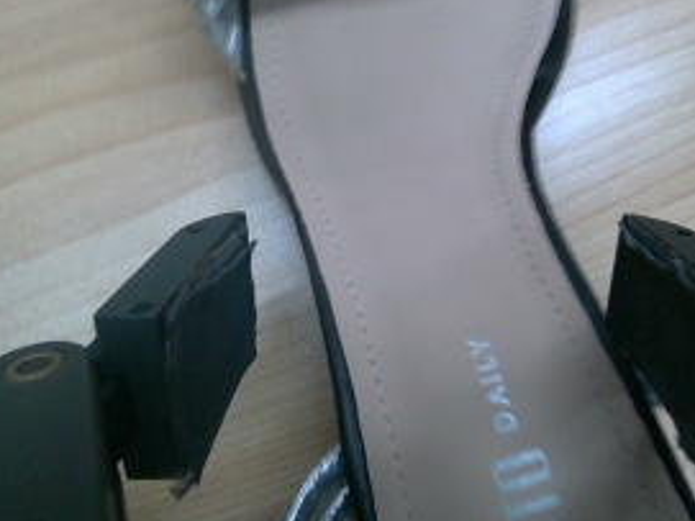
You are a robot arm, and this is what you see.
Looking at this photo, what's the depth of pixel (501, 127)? 12 centimeters
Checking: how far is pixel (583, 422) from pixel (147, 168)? 11 centimeters
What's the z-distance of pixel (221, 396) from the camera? 9 centimeters
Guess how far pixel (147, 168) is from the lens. 14 centimeters
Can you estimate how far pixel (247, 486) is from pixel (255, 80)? 9 centimeters
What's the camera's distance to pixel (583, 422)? 9 centimeters
